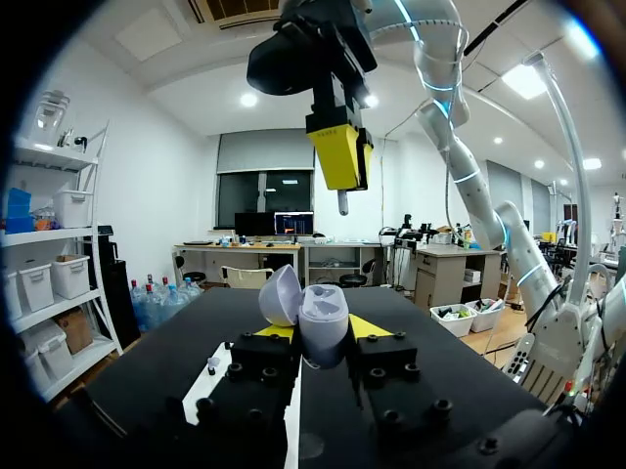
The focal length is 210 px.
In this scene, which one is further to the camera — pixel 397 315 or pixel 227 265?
pixel 227 265

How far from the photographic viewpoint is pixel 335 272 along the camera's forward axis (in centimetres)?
280.5

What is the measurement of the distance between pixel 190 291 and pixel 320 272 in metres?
1.72

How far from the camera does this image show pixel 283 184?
309.0cm

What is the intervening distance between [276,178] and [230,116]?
1224mm

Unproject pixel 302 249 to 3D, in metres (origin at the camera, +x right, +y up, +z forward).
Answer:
(-0.266, -0.147, 2.752)

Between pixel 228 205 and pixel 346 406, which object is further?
pixel 228 205

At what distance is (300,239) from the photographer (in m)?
2.77

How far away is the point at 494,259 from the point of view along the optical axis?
1.60m

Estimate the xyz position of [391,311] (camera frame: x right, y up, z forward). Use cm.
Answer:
(18.8, -19.7, 51.4)

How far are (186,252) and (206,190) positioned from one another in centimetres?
107.9

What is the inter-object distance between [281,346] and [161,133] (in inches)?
113.02

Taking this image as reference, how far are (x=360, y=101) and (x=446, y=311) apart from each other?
1.88m

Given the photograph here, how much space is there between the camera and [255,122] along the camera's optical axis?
8.432 ft

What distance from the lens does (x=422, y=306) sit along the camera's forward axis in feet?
6.05

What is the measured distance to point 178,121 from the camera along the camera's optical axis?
6.443 feet

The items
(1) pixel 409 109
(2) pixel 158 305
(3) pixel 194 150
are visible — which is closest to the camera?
(2) pixel 158 305

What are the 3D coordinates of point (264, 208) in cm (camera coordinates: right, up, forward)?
(-90.3, 46.9, 310.1)

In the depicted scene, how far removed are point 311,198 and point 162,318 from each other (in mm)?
2519

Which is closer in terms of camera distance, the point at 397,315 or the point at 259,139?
the point at 397,315

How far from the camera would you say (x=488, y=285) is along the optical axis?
1.62 m

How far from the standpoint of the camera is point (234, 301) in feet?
1.87

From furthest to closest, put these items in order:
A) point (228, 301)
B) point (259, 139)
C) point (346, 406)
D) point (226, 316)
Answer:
point (259, 139)
point (228, 301)
point (226, 316)
point (346, 406)
